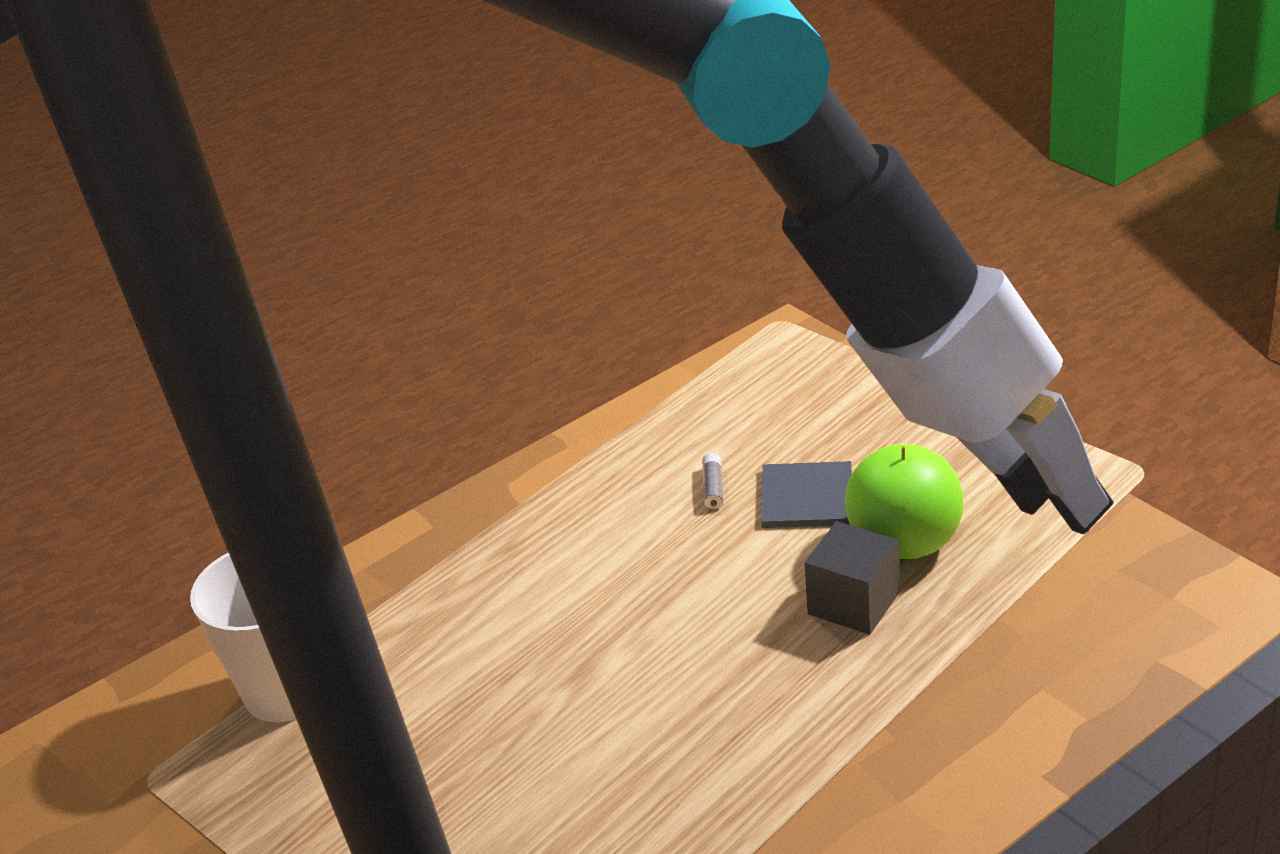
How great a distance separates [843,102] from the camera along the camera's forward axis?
332.8 cm

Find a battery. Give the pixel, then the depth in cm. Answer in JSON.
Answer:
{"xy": [712, 481], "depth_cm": 133.9}

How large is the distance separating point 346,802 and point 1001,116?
2.654m

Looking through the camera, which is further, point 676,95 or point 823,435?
point 676,95

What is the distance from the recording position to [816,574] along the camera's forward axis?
1.209m

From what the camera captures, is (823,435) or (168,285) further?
(823,435)

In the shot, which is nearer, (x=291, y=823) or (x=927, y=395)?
(x=927, y=395)

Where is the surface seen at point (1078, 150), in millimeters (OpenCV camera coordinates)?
(724, -457, 3021)

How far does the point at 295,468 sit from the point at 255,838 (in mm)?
514

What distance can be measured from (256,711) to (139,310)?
24.41 inches

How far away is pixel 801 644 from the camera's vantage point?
1.214 m

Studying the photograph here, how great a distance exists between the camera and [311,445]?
264.9 centimetres

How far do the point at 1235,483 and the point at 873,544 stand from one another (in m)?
1.315

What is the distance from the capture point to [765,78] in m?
0.690

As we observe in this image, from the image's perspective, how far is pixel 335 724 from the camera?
0.754 m

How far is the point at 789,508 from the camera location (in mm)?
1318

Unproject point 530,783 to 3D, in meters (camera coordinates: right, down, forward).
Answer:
(-0.068, 0.222, 1.140)

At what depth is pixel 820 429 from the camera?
1399 millimetres
